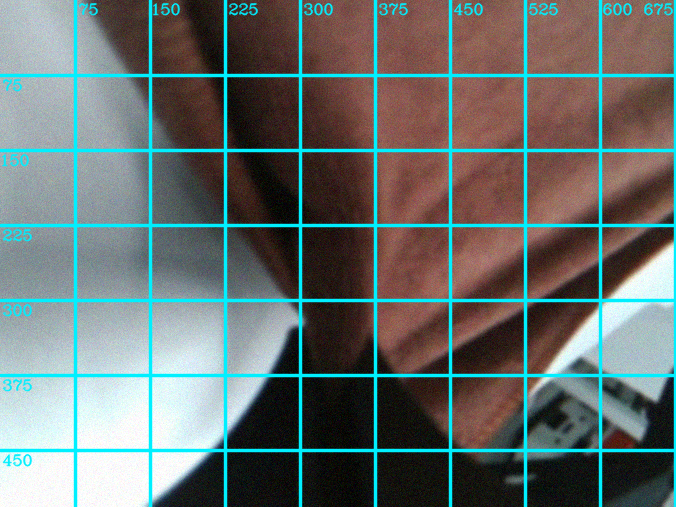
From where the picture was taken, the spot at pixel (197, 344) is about 12.6 centimetres away.
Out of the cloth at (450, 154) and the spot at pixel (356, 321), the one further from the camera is the cloth at (450, 154).
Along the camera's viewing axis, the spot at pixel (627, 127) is 19.8 centimetres out.
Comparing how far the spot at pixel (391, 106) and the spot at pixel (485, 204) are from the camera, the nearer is the spot at pixel (391, 106).
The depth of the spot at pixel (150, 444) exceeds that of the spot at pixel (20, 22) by 5.5 centimetres.
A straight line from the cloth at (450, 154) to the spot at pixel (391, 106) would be 3.0 centimetres long.
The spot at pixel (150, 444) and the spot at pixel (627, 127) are 17.1 centimetres apart.
